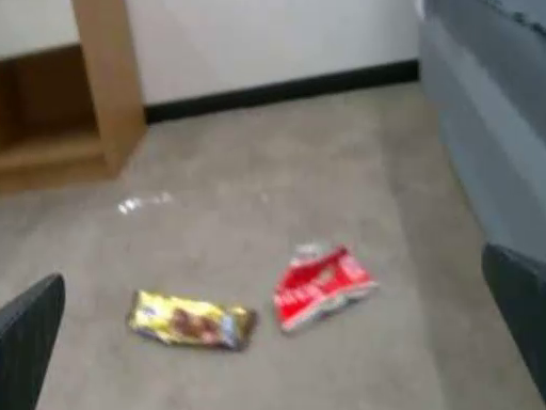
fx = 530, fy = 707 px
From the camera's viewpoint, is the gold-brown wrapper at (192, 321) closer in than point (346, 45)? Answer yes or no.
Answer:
yes
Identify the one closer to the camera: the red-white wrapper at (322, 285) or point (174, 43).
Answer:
the red-white wrapper at (322, 285)
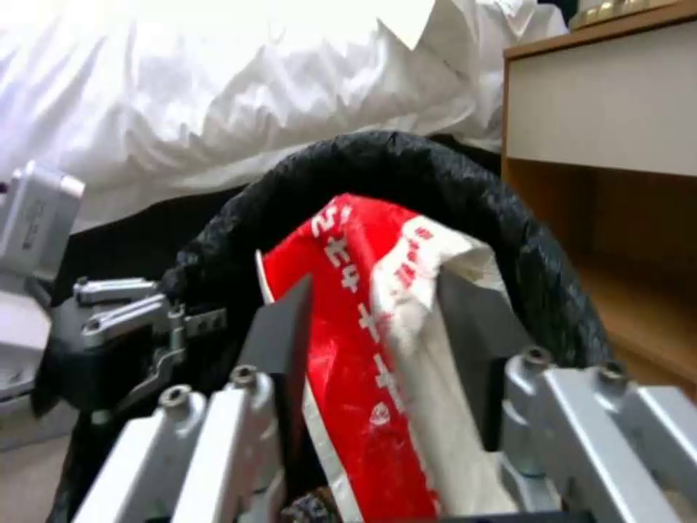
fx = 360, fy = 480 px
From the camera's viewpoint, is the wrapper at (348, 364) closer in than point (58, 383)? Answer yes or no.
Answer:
yes
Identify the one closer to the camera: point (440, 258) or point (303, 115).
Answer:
point (440, 258)
